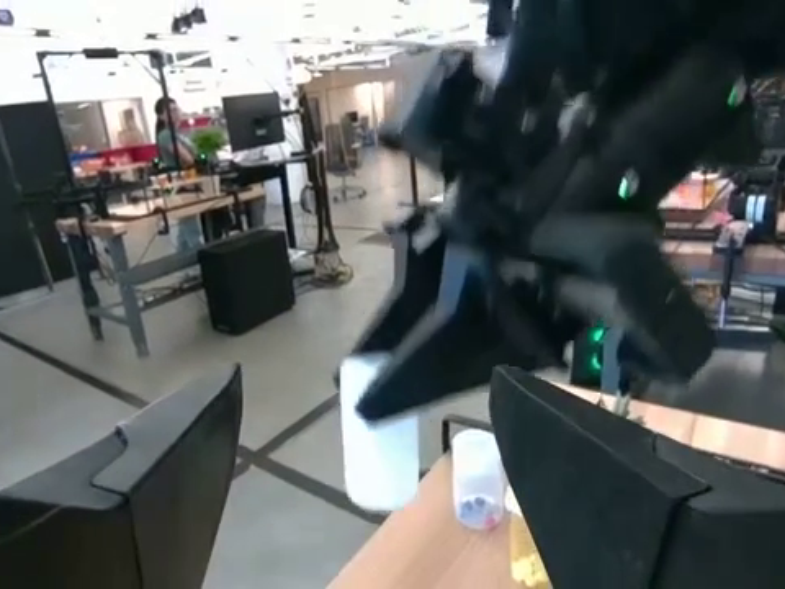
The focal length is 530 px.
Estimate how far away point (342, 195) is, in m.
5.408
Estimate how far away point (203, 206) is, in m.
3.227
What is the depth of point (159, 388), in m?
2.830
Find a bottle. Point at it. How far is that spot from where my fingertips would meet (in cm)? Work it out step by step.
Where the fingertips would meet: at (378, 391), depth ≈ 11.0 cm
Bottle: at (381, 444), depth ≈ 23.7 cm
Forward = object depth − fingertip depth = 23.7 − 11.0 = 12.7 cm
Right of the fingertips ≈ 1.3 cm
Down from the fingertips ≈ 4.6 cm
Total distance = √(forward² + right² + down²) = √(12.7² + 1.3² + 4.6²) = 13.6 cm
